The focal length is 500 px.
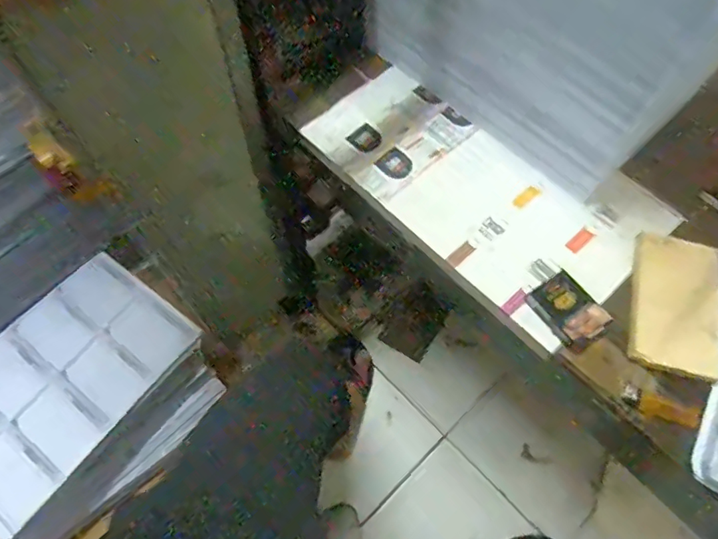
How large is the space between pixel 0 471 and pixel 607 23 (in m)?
1.16

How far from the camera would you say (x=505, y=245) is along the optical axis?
0.69 metres

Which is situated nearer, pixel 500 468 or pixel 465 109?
pixel 465 109

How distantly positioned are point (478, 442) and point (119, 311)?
2.528 ft

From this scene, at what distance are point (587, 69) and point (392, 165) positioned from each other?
29.2 cm

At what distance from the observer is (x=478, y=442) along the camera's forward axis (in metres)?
1.08

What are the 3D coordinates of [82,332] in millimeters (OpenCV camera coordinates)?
(-520, 118, 933)

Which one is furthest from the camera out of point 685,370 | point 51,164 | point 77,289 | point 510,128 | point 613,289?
point 77,289

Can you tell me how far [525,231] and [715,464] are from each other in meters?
0.34

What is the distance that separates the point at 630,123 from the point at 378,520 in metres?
0.84

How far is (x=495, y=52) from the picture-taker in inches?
29.23

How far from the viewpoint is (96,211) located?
3.256 feet

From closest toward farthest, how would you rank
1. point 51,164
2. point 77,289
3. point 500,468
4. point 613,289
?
1. point 613,289
2. point 51,164
3. point 77,289
4. point 500,468

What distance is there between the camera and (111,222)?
103.4 cm

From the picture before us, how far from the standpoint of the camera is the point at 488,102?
784mm

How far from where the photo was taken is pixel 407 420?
1.09 m

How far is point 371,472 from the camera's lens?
106.4cm

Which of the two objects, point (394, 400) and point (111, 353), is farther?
point (394, 400)

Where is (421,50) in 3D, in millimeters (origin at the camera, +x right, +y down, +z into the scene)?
(95, -333, 774)

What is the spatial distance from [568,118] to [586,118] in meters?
0.02

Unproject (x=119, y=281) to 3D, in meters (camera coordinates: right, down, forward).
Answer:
(-0.458, 0.022, 0.954)

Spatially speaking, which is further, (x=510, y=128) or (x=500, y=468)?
(x=500, y=468)

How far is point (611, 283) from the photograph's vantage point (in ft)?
2.18
